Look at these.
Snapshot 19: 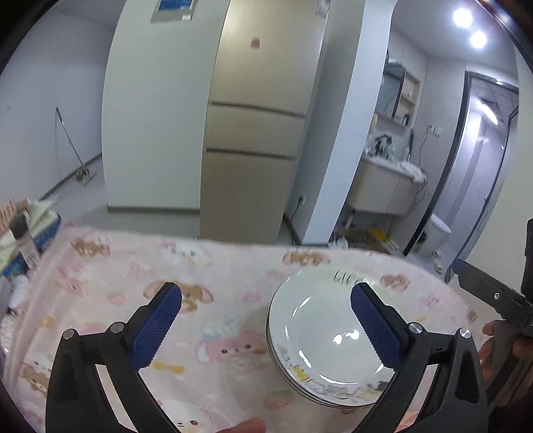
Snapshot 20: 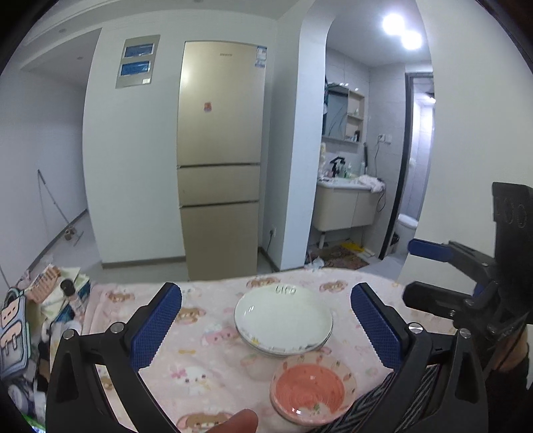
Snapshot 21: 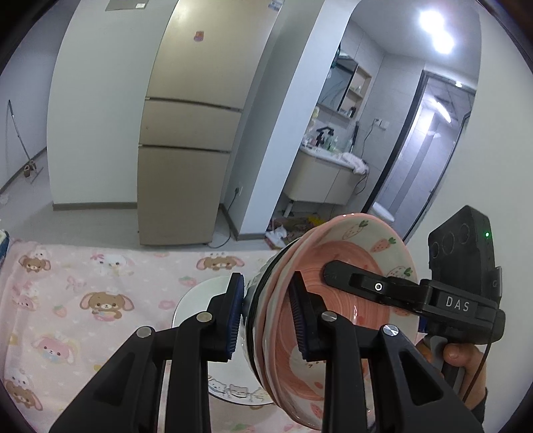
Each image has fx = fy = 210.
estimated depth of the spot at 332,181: 1.7m
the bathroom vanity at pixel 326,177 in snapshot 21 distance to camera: 1.6m
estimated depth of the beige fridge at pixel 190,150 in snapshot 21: 1.0m
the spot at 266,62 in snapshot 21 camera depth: 1.2m
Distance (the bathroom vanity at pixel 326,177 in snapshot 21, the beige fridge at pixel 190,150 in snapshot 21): 1.1m
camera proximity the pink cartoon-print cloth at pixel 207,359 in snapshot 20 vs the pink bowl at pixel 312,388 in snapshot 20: The pink bowl
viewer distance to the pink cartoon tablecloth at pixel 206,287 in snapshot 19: 0.3m
